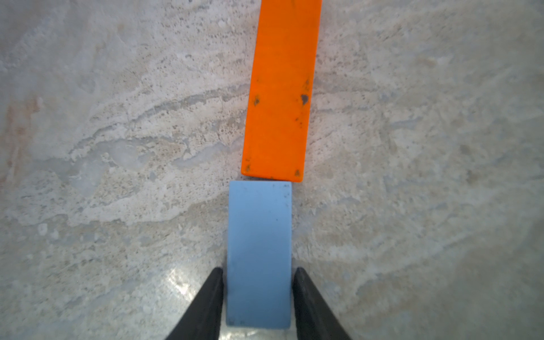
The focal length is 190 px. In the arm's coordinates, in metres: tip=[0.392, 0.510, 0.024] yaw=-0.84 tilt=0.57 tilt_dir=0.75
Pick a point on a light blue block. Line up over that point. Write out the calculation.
Light blue block: at (259, 200)
Going straight down, the gripper lands at: (261, 278)
Gap right in the image ≈ -0.001 m
Gap up in the image ≈ 0.037 m
Image right, in the arm's axes = (cos(yaw), sin(yaw)) = (cos(-0.84), sin(-0.84)) = (0.667, -0.745)
Image up, in the arm's axes = (-sin(yaw), cos(yaw)) = (0.745, 0.667)
Move = gap right × image right + gap up × image up = -0.001 × (0.667, -0.745) + 0.037 × (0.745, 0.667) = (0.027, 0.025) m
Goal = tip + move = (0.392, 0.510) + (0.027, 0.025) = (0.419, 0.535) m
Distance to move = √(0.027² + 0.025²) = 0.037 m
Lined up before the move (within 0.02 m)? 0.037 ≥ 0.02, so no
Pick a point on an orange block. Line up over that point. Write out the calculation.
Orange block: at (286, 48)
Going straight down, the gripper lands at: (261, 278)
Gap right in the image ≈ 0.011 m
Gap up in the image ≈ 0.103 m
Image right, in the arm's axes = (cos(yaw), sin(yaw)) = (cos(-0.84), sin(-0.84)) = (0.667, -0.745)
Image up, in the arm's axes = (-sin(yaw), cos(yaw)) = (0.745, 0.667)
Move = gap right × image right + gap up × image up = 0.011 × (0.667, -0.745) + 0.103 × (0.745, 0.667) = (0.084, 0.061) m
Goal = tip + move = (0.392, 0.510) + (0.084, 0.061) = (0.476, 0.571) m
Distance to move = √(0.084² + 0.061²) = 0.104 m
Lined up before the move (within 0.02 m)? 0.104 ≥ 0.02, so no
